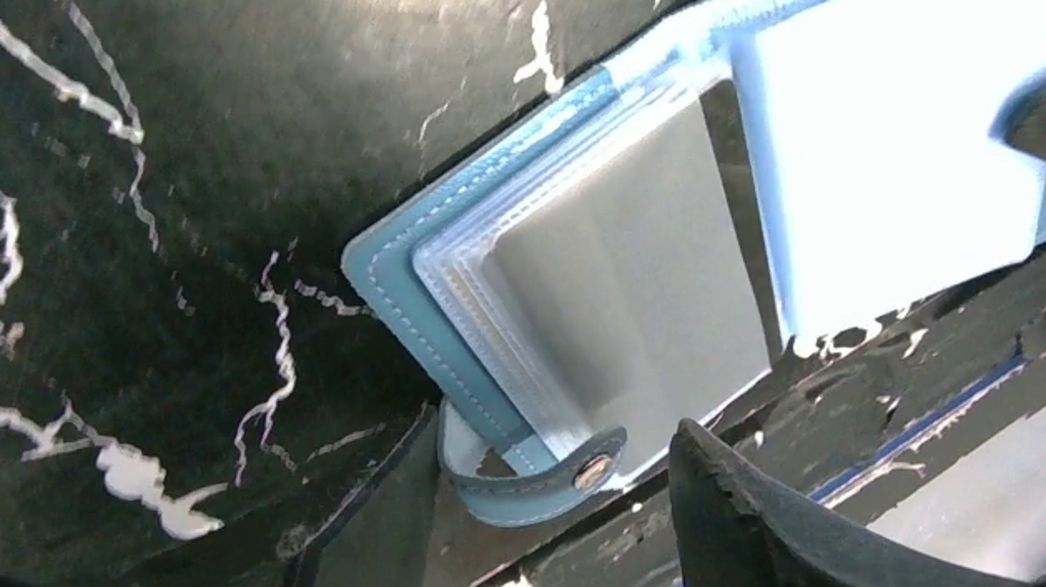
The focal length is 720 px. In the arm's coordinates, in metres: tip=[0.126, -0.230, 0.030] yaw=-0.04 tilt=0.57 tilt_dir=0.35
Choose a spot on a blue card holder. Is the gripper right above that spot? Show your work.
Blue card holder: pixel (752, 37)
Where the gripper would land: (539, 409)
Gap right in the image ~ 0.044 m
Gap up in the image ~ 0.070 m
Image right, in the arm's axes = (cos(yaw), sin(yaw)) = (cos(-0.04), sin(-0.04)) = (0.999, -0.040)
Image up, in the arm's axes = (-sin(yaw), cos(yaw)) = (0.040, 0.999)
Move = gap right * image right + gap up * image up = 0.044 * (0.999, -0.040) + 0.070 * (0.040, 0.999) = (0.047, 0.068) m
Goal = tip + move = (0.126, -0.230) + (0.047, 0.068) = (0.173, -0.162) m
Length of the move = sqrt(0.047**2 + 0.068**2) = 0.083 m
Lined up (within 0.02 m)? 0.083 >= 0.02, so no
